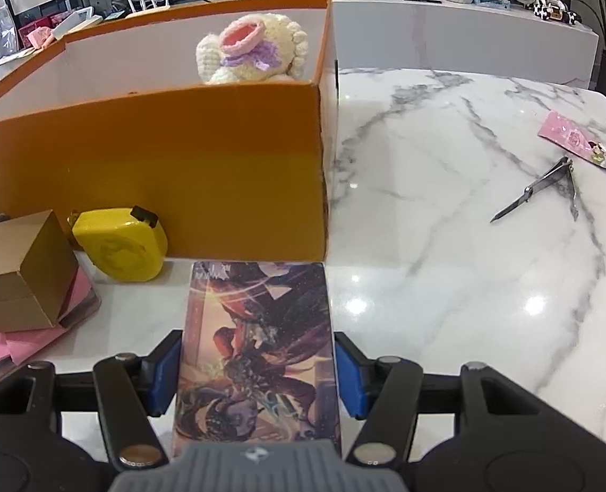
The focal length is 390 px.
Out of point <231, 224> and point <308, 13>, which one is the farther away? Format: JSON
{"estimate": "point <308, 13>"}
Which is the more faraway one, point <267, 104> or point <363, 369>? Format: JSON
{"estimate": "point <267, 104>"}
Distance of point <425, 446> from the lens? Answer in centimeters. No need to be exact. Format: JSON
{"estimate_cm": 16}
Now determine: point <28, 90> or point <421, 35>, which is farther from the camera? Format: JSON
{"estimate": "point <421, 35>"}
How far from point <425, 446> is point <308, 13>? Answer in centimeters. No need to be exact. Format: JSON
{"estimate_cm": 34}
